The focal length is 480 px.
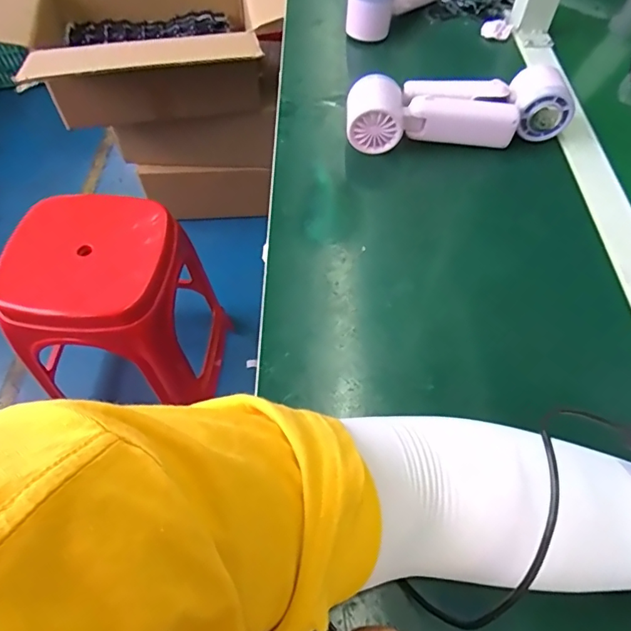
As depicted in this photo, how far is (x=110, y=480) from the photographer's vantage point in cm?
14.3

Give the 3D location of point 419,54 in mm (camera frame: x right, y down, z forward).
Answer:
(137, -344, 631)

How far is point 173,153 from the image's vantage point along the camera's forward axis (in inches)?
50.90

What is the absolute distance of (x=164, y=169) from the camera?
4.312 feet

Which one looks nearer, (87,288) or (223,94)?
(87,288)

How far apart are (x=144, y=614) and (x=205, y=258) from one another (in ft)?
4.700

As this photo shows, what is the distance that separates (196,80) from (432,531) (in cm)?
102.9

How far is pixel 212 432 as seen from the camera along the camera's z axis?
19.2cm

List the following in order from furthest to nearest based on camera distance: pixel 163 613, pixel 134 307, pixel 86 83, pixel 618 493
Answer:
pixel 86 83 → pixel 134 307 → pixel 618 493 → pixel 163 613

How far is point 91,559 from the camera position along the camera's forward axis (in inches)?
5.14

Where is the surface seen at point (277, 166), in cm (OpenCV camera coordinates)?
(-3.9, -15.2, 48.9)

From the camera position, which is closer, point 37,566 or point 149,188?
point 37,566

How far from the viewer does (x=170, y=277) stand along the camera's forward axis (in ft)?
2.798

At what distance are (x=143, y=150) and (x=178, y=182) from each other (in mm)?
128

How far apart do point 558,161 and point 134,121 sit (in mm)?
982

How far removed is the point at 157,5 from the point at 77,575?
137.2cm

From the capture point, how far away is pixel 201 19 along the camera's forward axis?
116.3cm

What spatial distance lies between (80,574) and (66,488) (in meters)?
0.023

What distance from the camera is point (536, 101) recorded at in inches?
18.44

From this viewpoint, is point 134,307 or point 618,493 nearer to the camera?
point 618,493

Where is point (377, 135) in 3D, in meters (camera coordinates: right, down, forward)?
(0.061, -0.178, 0.473)

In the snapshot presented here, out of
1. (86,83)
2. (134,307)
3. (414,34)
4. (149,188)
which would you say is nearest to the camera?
(414,34)

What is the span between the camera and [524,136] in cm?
49.5
